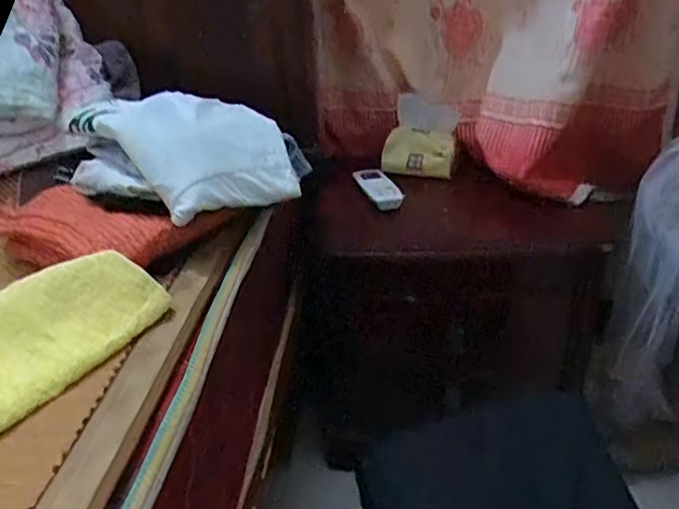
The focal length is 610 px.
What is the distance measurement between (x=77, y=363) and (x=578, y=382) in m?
0.82

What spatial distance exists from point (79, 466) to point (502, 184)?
2.577 feet

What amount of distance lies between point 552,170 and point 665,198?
1.084ft

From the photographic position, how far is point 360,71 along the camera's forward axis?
114.1 cm

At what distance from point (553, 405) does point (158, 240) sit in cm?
74.8

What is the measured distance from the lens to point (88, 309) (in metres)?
0.62

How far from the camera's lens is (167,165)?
723 mm

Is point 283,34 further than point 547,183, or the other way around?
point 283,34

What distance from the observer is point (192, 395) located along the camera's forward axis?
0.55m

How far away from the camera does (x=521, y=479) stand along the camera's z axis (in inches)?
28.91

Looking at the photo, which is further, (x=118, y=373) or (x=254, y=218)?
(x=254, y=218)

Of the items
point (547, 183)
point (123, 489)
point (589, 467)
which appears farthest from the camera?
point (547, 183)

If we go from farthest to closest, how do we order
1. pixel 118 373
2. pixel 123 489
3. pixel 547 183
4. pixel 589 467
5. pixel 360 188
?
pixel 360 188
pixel 547 183
pixel 589 467
pixel 118 373
pixel 123 489

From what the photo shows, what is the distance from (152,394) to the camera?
21.25 inches

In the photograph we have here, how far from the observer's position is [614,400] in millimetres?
1056

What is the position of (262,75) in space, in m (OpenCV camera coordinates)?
(-0.155, -0.357, 1.227)

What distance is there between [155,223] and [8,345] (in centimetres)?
21.5

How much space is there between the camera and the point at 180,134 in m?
0.77

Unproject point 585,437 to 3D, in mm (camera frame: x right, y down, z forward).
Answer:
(437, 324, 1091)

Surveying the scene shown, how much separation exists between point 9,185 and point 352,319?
22.75 inches

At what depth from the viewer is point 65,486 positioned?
1.482ft

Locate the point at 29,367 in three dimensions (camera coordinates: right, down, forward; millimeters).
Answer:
(-281, 103, 557)

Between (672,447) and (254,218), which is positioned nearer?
(254,218)
